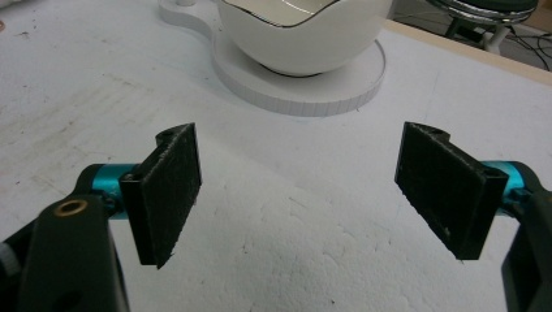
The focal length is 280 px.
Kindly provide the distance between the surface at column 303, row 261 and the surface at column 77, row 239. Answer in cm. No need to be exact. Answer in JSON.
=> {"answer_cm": 12}
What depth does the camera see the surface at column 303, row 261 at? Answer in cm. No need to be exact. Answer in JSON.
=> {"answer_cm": 16}
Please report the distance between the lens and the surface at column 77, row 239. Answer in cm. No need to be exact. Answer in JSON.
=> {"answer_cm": 6}
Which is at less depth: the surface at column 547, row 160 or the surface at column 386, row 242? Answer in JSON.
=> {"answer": "surface at column 386, row 242"}
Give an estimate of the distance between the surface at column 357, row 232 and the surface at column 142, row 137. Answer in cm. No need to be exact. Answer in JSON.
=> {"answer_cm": 16}
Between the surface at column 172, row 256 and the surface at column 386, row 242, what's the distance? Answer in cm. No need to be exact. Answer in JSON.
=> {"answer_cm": 12}
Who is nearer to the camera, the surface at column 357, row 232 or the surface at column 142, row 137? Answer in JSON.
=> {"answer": "surface at column 357, row 232"}
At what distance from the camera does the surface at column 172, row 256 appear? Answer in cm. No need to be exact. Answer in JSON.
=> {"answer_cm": 15}
